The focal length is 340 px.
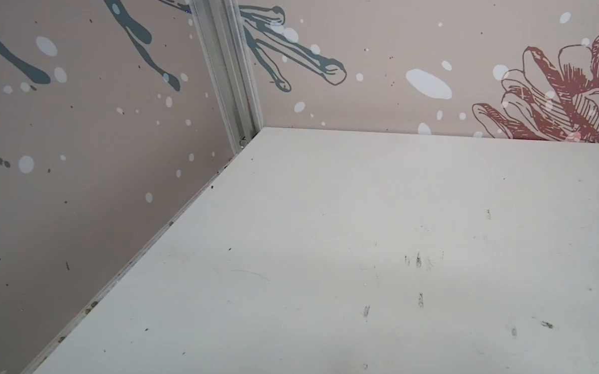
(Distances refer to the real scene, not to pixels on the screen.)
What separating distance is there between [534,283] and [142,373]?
10.76 inches

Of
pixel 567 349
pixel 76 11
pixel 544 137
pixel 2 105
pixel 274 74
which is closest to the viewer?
pixel 567 349

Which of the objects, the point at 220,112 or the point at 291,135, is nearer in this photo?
the point at 291,135

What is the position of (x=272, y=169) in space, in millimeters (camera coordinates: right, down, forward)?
(-27, -18, 413)

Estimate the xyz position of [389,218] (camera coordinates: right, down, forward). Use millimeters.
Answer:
(85, 28, 307)

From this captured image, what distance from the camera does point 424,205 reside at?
31.4 cm

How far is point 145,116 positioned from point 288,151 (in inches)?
6.09

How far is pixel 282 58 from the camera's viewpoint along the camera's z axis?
495 millimetres

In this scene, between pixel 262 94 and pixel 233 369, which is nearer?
pixel 233 369

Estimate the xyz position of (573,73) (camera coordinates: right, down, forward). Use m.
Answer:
(0.337, -0.133, 0.364)

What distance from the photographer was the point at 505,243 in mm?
255

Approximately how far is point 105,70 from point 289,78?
22.0 cm

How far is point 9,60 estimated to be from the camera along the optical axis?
30.3 cm

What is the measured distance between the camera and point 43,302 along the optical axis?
32.9 centimetres

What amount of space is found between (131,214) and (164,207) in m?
0.04

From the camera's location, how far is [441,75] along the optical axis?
0.42 metres

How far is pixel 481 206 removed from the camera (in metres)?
0.30

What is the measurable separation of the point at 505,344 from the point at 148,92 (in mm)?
411

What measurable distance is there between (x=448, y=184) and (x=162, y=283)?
0.905 ft

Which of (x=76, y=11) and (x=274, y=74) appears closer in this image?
(x=76, y=11)

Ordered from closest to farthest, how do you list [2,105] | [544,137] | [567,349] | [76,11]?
[567,349] → [2,105] → [76,11] → [544,137]

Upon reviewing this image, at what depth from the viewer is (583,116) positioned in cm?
37.8

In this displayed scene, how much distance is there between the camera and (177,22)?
447mm
